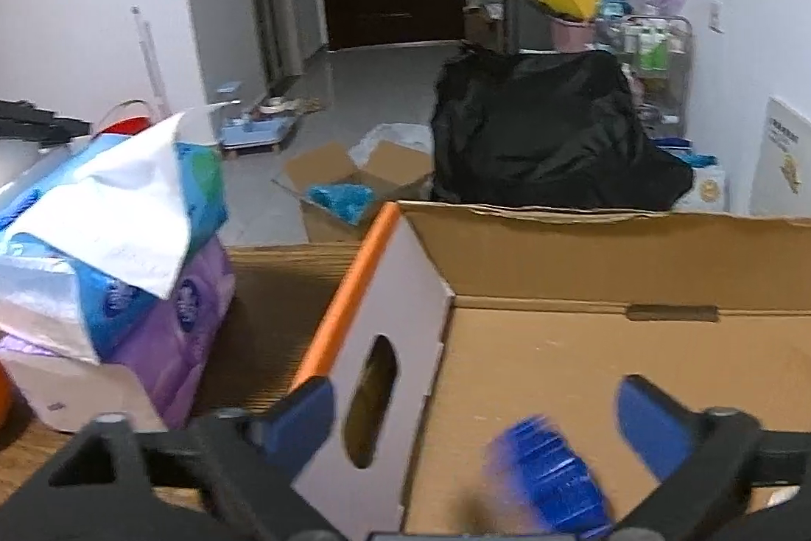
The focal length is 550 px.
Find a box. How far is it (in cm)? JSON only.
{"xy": [396, 170], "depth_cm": 168.6}
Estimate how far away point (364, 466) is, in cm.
20.4
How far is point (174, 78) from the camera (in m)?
2.189
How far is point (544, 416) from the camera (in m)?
0.260
